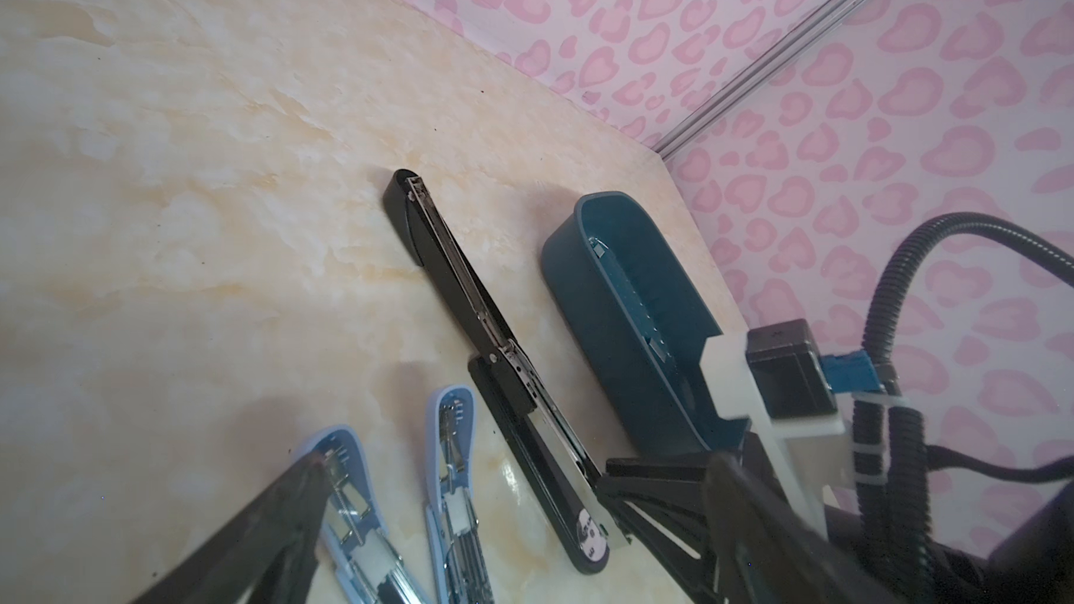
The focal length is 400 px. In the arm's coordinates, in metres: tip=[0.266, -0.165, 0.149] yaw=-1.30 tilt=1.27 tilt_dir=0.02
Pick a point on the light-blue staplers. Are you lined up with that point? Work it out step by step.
Light-blue staplers: pixel (456, 477)
Going straight down, the gripper lands at: (306, 548)
Error right in the image ≈ 0.063 m
Error up in the image ≈ 0.032 m
Image right, in the arm's axes = (cos(yaw), sin(yaw)) = (cos(-1.30), sin(-1.30)) = (0.267, -0.964)
Image up, in the arm's axes = (-sin(yaw), cos(yaw)) = (0.964, 0.267)
Move = error right × image right + error up × image up = 0.063 × (0.267, -0.964) + 0.032 × (0.964, 0.267) = (0.048, -0.052) m
Target = tip + move = (0.266, -0.165) + (0.048, -0.052) = (0.314, -0.217) m
Length of the move = √(0.048² + (-0.052)²) = 0.071 m
Lined up (within 0.02 m)? 0.071 ≥ 0.02, so no
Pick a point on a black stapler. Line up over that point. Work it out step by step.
Black stapler: pixel (450, 276)
Going straight down, the gripper lands at: (306, 548)
Error right in the image ≈ 0.042 m
Error up in the image ≈ 0.146 m
Image right, in the arm's axes = (cos(yaw), sin(yaw)) = (cos(-1.30), sin(-1.30)) = (0.267, -0.964)
Image up, in the arm's axes = (-sin(yaw), cos(yaw)) = (0.964, 0.267)
Move = error right × image right + error up × image up = 0.042 × (0.267, -0.964) + 0.146 × (0.964, 0.267) = (0.152, -0.002) m
Target = tip + move = (0.266, -0.165) + (0.152, -0.002) = (0.418, -0.167) m
Length of the move = √(0.152² + (-0.002)²) = 0.152 m
Lined up before the move (within 0.02 m)? 0.152 ≥ 0.02, so no
